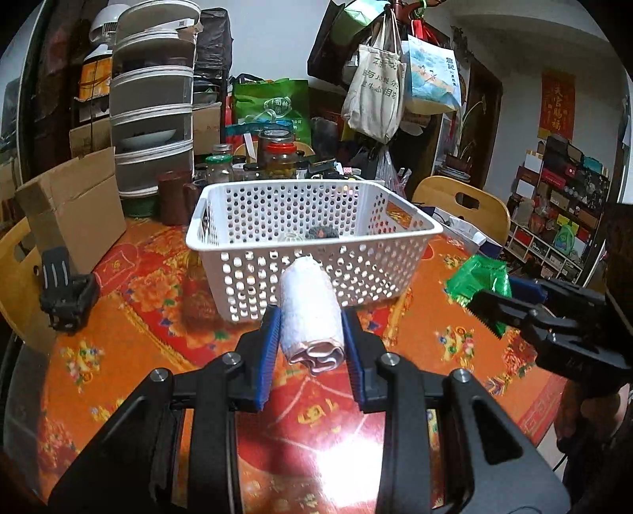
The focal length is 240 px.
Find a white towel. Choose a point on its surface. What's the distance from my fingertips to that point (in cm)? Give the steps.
Where the fingertips would meet: pixel (310, 312), depth ≈ 13.1 cm
White towel: pixel (311, 311), depth ≈ 11.0 cm
Forward = object depth − fingertip depth = 11.0 − 13.1 = -2.1 cm
Right of the fingertips ≈ 0.1 cm
Down from the fingertips ≈ -0.6 cm
Distance = √(forward² + right² + down²) = √((-2.1)² + 0.1² + (-0.6)²) = 2.2 cm
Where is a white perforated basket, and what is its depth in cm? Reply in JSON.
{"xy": [238, 225], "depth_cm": 40.2}
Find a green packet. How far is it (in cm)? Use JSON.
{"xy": [480, 272], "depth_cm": 16.0}
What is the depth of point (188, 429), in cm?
15.3
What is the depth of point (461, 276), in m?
0.161
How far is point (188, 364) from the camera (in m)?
0.222
